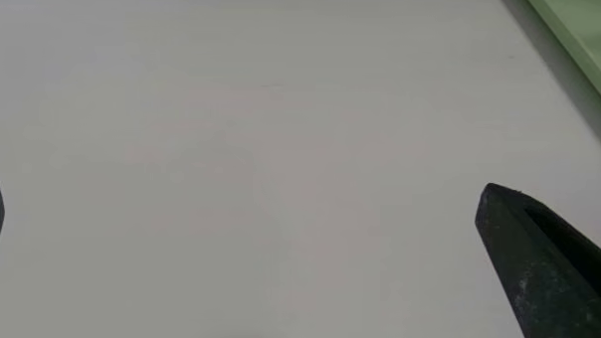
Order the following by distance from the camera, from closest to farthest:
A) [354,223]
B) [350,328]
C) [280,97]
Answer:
[350,328], [354,223], [280,97]

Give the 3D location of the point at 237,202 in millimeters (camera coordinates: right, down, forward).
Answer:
(-25, 13, 252)

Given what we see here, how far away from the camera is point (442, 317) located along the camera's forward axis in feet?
0.716

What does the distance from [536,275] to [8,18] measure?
0.338 meters

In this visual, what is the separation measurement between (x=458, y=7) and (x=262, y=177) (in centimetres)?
18.6

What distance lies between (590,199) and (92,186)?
19.6 cm

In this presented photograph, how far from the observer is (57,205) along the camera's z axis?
0.798ft

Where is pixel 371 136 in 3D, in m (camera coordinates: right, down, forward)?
(0.029, -0.014, 0.290)

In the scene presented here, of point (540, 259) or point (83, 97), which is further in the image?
point (83, 97)

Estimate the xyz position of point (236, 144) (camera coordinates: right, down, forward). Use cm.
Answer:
(-2.9, -1.0, 28.0)

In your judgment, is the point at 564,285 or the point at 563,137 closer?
the point at 564,285

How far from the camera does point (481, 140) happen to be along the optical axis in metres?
0.294

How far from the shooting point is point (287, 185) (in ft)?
0.859

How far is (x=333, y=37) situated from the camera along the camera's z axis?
0.357 m

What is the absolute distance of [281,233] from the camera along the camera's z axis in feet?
0.791

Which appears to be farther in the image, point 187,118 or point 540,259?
point 187,118

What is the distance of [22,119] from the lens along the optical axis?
284mm

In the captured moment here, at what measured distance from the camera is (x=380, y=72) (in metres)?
0.332

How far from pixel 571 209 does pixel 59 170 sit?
203mm

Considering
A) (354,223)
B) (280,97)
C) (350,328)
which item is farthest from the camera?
(280,97)

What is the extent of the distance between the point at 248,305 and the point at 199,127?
101 millimetres

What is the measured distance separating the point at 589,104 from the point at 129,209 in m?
0.215

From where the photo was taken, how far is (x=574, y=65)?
0.347 m
